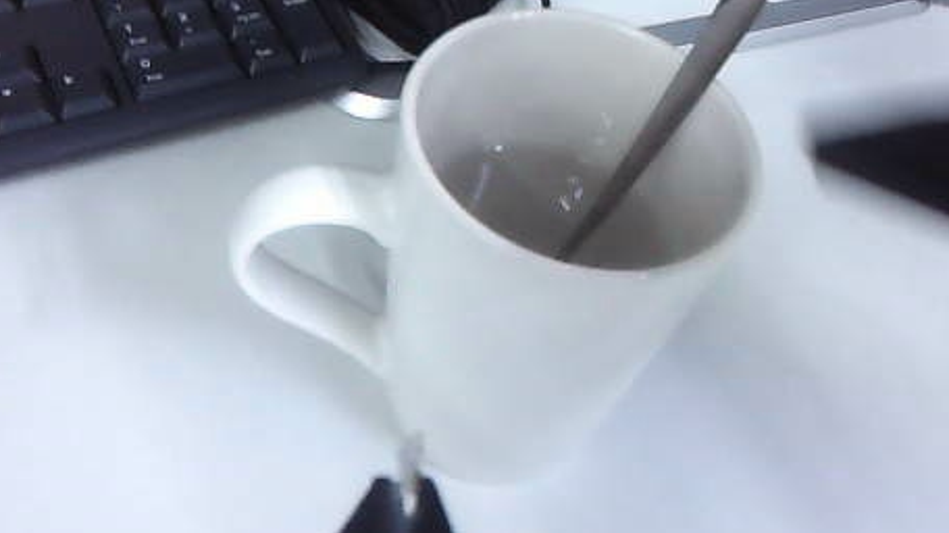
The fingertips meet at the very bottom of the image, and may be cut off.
lateral move to align with the keyboard at column 46, row 36 ... 152 millimetres left.
the keyboard at column 46, row 36 approach-axis distance ahead of gripper ... 240 millimetres.
